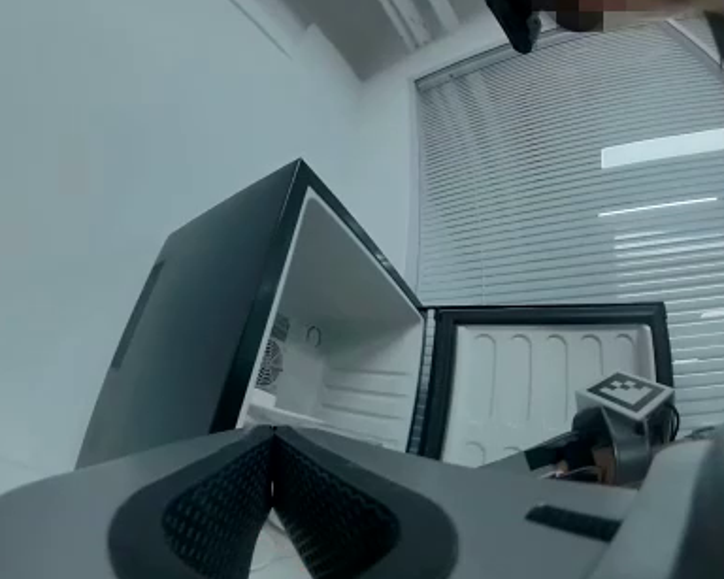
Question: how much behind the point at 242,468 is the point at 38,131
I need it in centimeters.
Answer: Approx. 16.2cm.

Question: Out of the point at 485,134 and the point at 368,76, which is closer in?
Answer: The point at 485,134.

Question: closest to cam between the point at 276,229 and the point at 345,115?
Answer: The point at 276,229.

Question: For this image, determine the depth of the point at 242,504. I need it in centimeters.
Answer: Approx. 7.6cm.

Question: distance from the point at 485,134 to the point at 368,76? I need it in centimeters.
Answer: Approx. 88.9cm.

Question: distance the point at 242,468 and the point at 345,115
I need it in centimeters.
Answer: Approx. 132.3cm.

